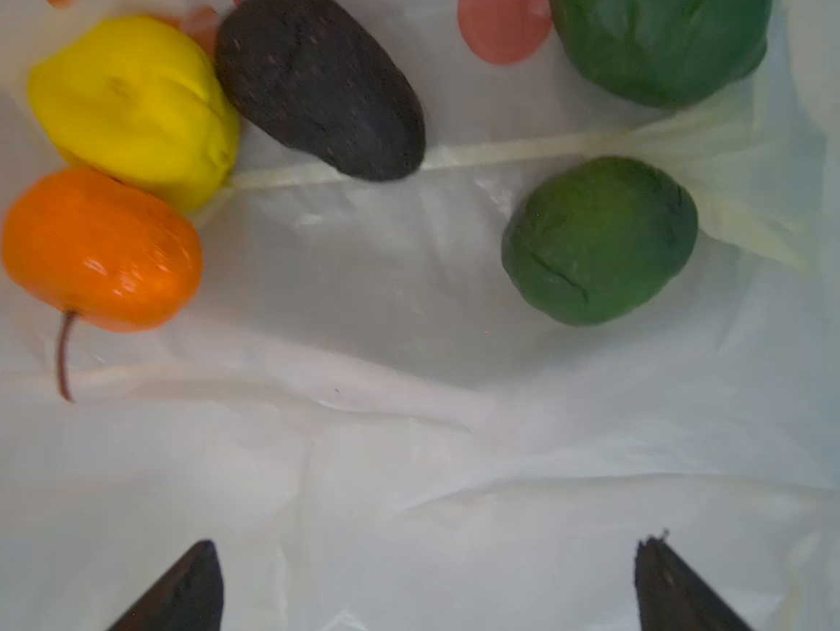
If the robot picked up the orange at pixel x=99, y=250, which horizontal direction would it need to carry it to reach the green round fruit at pixel x=603, y=232? -> right
Check this for me: is the green round fruit at pixel x=603, y=232 wider than 3.3 centimeters? Answer yes or no. -> yes
